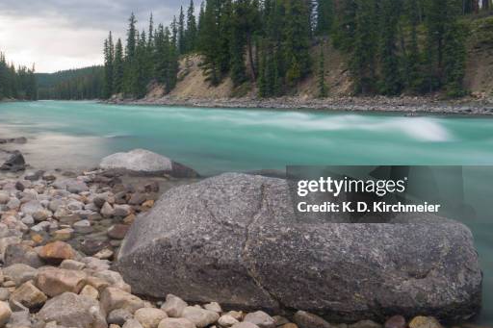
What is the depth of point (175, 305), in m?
4.223
